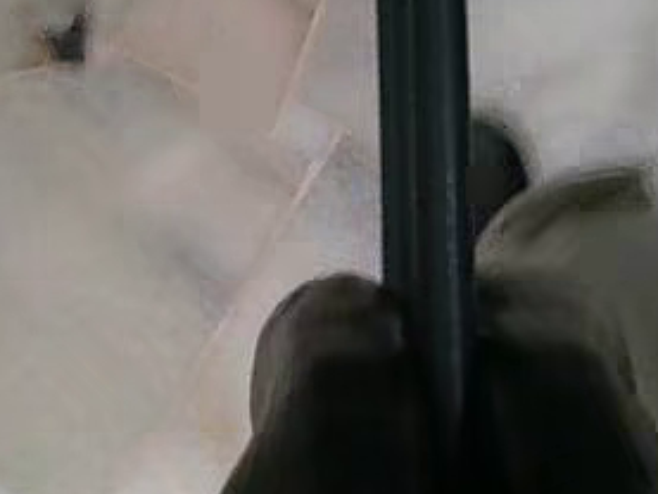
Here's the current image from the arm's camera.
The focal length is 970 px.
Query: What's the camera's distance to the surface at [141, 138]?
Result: 634 millimetres
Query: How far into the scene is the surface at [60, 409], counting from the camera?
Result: 670 millimetres
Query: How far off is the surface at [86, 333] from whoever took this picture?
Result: 660 millimetres
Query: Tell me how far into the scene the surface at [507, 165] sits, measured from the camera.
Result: 616 millimetres
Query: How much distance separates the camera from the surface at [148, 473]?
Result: 672 millimetres
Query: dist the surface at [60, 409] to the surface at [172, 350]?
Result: 91 millimetres
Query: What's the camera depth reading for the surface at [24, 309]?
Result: 661 millimetres
